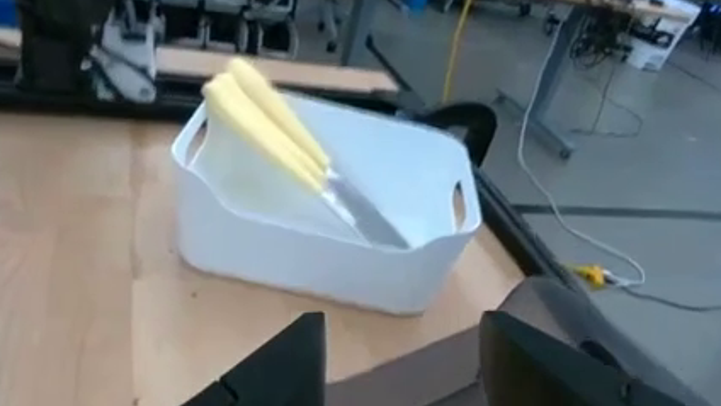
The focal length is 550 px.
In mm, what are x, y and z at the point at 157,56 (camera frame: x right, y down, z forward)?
(-227, -162, 615)

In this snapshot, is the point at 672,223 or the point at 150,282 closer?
the point at 150,282

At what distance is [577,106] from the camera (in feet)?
11.537

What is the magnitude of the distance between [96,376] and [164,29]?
180.8cm

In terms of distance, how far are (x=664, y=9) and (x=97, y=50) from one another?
278.0 centimetres

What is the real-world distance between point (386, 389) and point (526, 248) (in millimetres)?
223

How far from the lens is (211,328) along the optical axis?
1.072 feet

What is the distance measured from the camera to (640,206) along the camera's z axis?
2.647 m

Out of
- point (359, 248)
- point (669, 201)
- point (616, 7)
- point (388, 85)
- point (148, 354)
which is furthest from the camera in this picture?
point (669, 201)

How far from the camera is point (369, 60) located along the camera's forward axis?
3.200 metres

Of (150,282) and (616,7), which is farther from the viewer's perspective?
(616,7)

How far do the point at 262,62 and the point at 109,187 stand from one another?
331 mm

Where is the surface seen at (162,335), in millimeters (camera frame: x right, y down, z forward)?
(-115, 77, 313)

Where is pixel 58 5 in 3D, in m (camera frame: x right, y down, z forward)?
(-0.234, -0.152, 0.427)

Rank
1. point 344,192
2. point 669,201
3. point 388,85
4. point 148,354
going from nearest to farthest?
point 148,354 → point 344,192 → point 388,85 → point 669,201

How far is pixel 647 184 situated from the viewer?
113.96 inches

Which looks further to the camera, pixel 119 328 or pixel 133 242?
pixel 133 242

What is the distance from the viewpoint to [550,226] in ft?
7.426

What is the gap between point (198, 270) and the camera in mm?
364

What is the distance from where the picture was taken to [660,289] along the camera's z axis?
2.096 meters

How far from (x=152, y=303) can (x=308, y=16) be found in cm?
323.8

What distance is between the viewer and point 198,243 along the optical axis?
349 millimetres

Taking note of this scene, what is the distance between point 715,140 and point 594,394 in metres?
4.436
